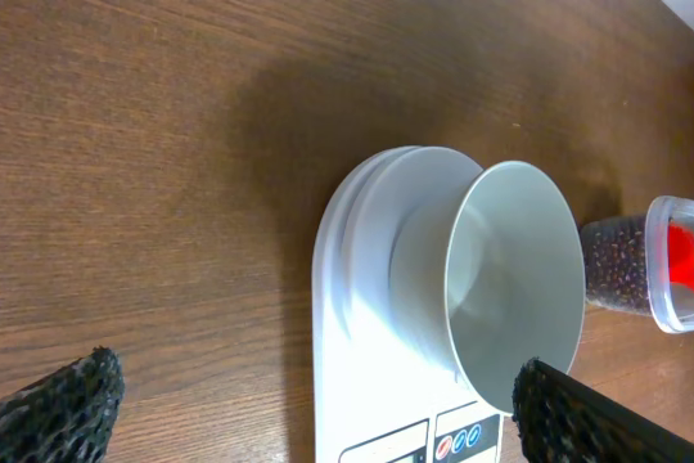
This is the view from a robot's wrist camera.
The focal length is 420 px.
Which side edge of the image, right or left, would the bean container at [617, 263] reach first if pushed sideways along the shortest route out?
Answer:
Right
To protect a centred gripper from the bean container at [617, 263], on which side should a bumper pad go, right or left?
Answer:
Right
